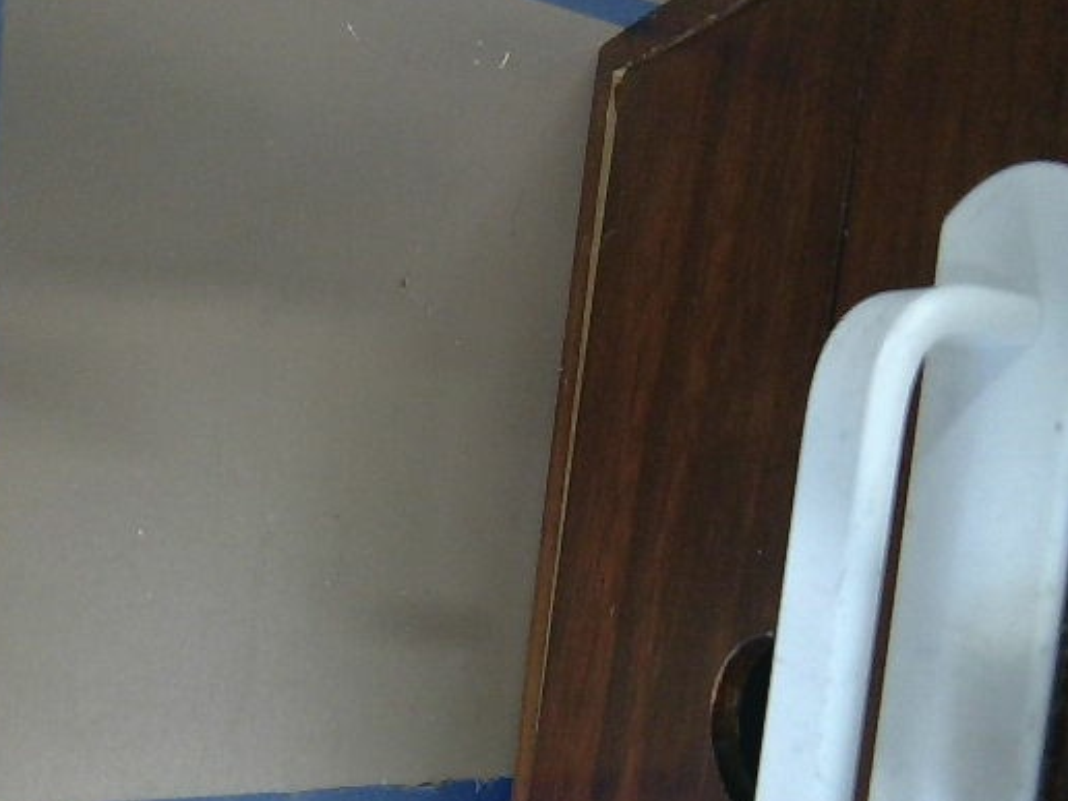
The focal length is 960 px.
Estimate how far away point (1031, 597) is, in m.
0.14
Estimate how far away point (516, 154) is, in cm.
28.3
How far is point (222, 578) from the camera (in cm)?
26.1
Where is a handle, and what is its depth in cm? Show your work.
Position in the image: (1004, 334)
Edge pixels: (788, 557), (1062, 595)
Size in the image = √((1062 - 788)² + (595 - 557)²) = 277 px
Actual size ≈ 4.0 cm
Depth = focal length × actual size / size in the image = 960 × 4.0 / 277 = 13.9 cm
